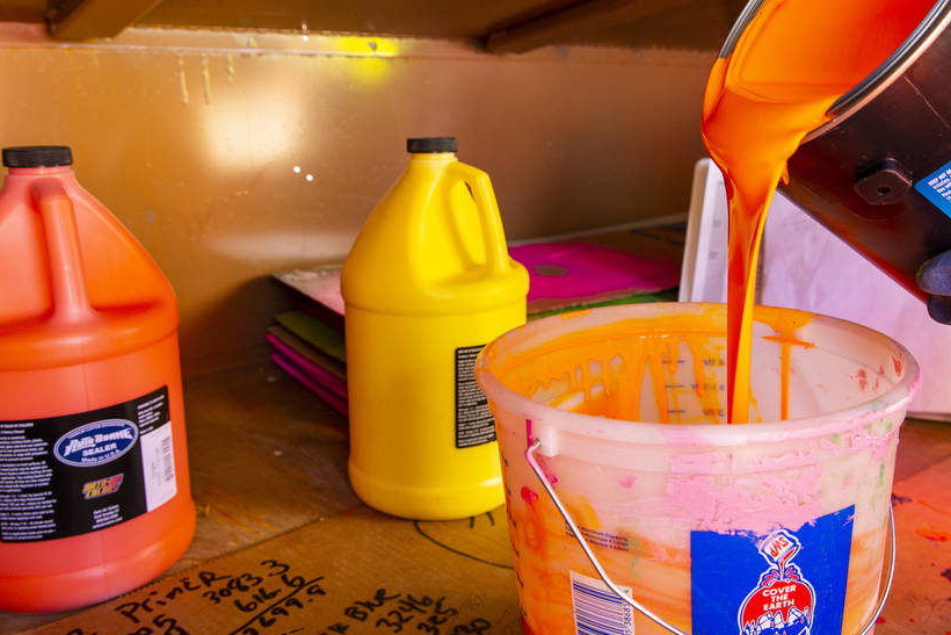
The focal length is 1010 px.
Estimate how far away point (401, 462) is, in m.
0.752
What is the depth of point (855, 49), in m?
0.519
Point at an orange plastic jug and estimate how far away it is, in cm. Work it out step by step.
Pixel: (57, 397)
Edges: (36, 146), (74, 606)
Span in pixels = sqrt((74 - 36)^2 + (606 - 146)^2) = 462 px
Actual span: about 28.9 cm
Distance = focal length * actual span / span in pixels = 1010 * 28.9 / 462 = 63.2 cm
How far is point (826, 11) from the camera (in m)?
0.535
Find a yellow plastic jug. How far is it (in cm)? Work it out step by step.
Pixel: (427, 338)
Edges: (416, 517), (438, 138)
Span in pixels = sqrt((438 - 416)^2 + (517 - 138)^2) = 380 px
Actual span: about 28.2 cm
Distance = focal length * actual span / span in pixels = 1010 * 28.2 / 380 = 75.0 cm
